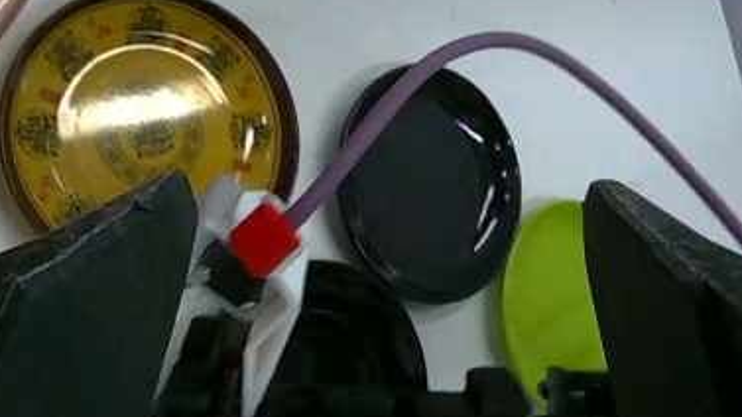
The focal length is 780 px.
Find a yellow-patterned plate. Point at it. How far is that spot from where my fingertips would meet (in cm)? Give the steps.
Where the fingertips would meet: pixel (384, 194), depth ~ 14.9 cm
Yellow-patterned plate: pixel (140, 81), depth ~ 39.0 cm
Ahead = object depth - fingertip depth = 39.0 - 14.9 = 24.1 cm
Right of the fingertips ~ -13.2 cm
Down from the fingertips ~ -3.0 cm
Total distance = sqrt(ahead**2 + right**2 + down**2) = sqrt(24.1**2 + (-13.2)**2 + (-3.0)**2) = 27.6 cm
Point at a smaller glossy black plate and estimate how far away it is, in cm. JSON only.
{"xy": [433, 197], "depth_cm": 49.7}
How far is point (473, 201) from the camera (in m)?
0.517
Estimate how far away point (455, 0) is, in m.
0.552
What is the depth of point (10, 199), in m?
0.344
